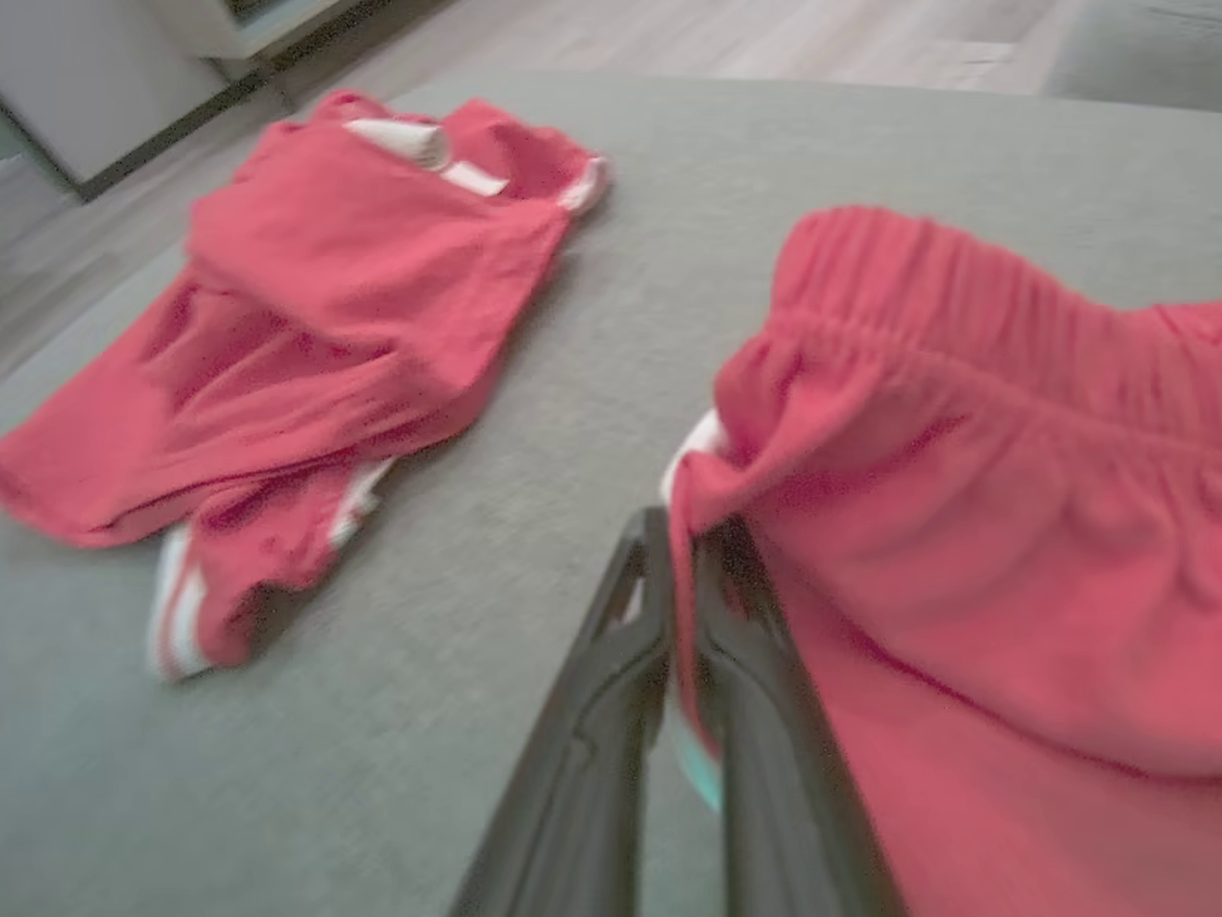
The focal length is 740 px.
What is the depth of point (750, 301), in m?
0.213
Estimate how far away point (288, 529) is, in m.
0.193
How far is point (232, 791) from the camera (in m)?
0.168
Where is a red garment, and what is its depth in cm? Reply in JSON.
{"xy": [299, 368], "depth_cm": 21.7}
